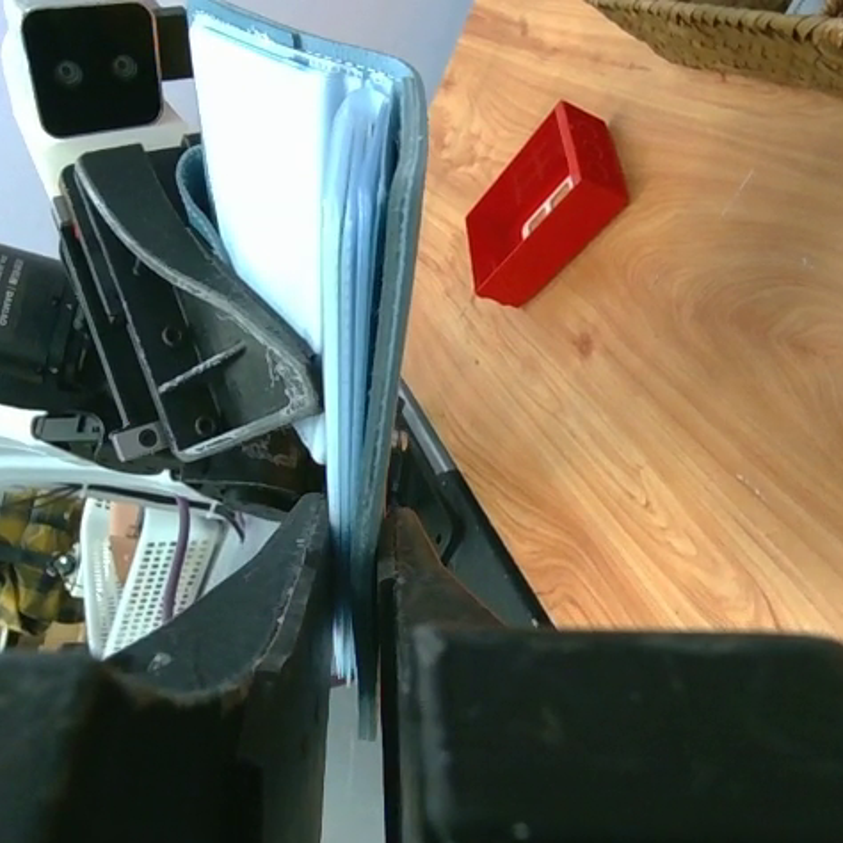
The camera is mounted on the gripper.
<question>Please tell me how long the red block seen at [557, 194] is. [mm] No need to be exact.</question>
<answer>112</answer>
